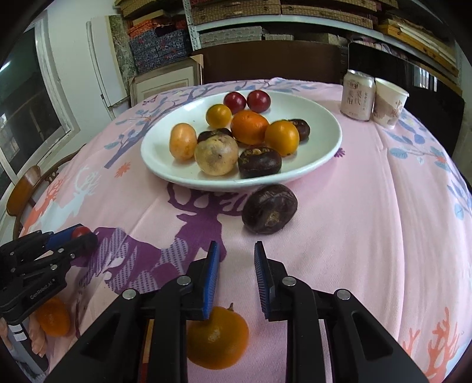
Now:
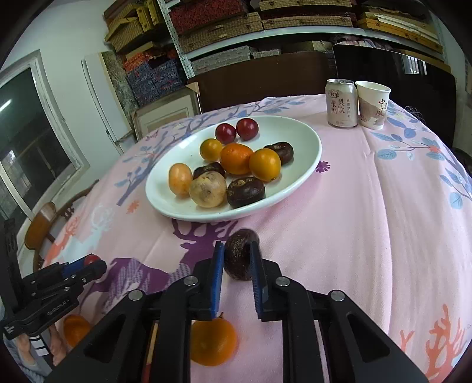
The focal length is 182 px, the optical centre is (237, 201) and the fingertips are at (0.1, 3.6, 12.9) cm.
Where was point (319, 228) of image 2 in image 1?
[336, 214]
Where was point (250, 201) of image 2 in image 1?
[265, 173]
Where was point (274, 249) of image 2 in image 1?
[290, 231]
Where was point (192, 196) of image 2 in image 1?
[198, 159]
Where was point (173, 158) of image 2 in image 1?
[176, 119]
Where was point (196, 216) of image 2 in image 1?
[200, 182]
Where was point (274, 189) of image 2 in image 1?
[289, 165]
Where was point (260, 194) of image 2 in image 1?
[277, 167]
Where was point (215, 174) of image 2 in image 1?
[228, 138]
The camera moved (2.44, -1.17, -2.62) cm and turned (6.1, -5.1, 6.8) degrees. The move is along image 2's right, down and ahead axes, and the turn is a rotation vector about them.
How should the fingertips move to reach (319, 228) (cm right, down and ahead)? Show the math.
In image 1: (336, 214)
Lens distortion: too large to triangulate
Depth ~ 16.1 cm
Right of the camera ~ 7.9 cm
Down from the camera ~ 2.6 cm
From the fingertips = (right, down, depth) - fingertips = (7.9, 2.6, 16.1) - (0.1, 3.6, 12.9) = (7.8, -1.0, 3.2) cm
Would the fingertips close on that exact spot? no
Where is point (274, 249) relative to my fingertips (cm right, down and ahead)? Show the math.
In image 1: (290, 231)
Lens distortion: small
With the camera's turn undone = (290, 231) rotated by (-6.1, 5.1, -6.8) degrees = (314, 245)
Disparity in x = 314 - 274 = 40 px
Pixels from centre = 314 - 237 = 77 px
Depth = (focal length * move right - pixels from centre * move ahead) / disparity = (182 * 2.44 - 77 * (-2.62)) / 40 = (444.08 - (-201.74)) / 40 = 645.82 / 40 = 16.1 cm
Right of the camera ~ 3.4 cm
Down from the camera ~ 4.4 cm
From the fingertips = (right, down, depth) - fingertips = (3.4, 4.4, 16.1) - (0.1, 3.6, 12.9) = (3.3, 0.8, 3.2) cm
Would the fingertips close on that exact spot? no
